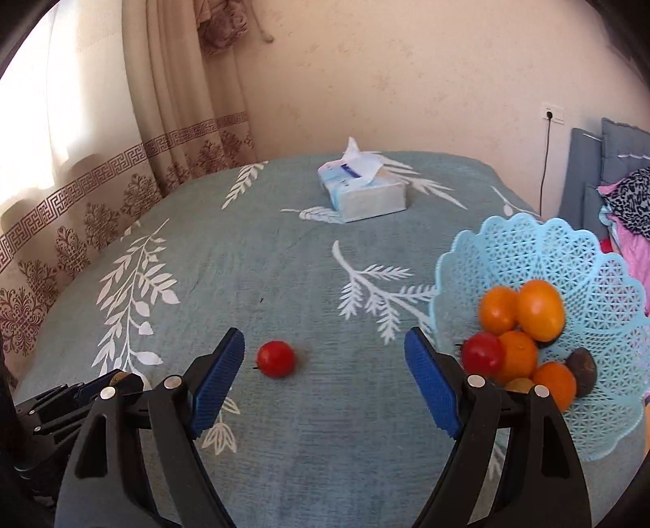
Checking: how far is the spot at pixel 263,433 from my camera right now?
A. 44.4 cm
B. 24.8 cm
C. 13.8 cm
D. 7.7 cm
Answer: C
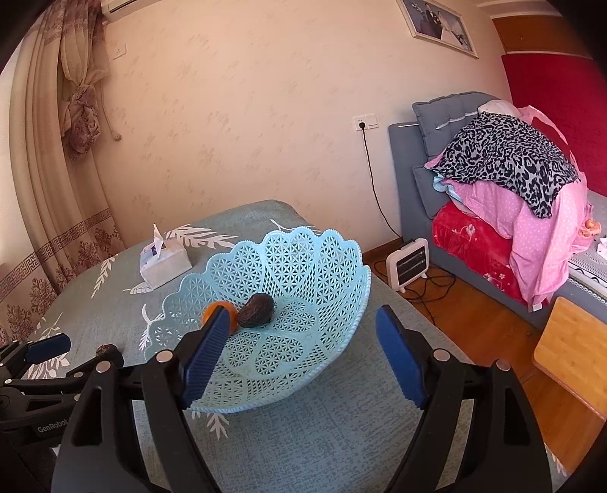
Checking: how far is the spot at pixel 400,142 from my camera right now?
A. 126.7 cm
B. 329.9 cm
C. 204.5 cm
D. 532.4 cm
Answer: A
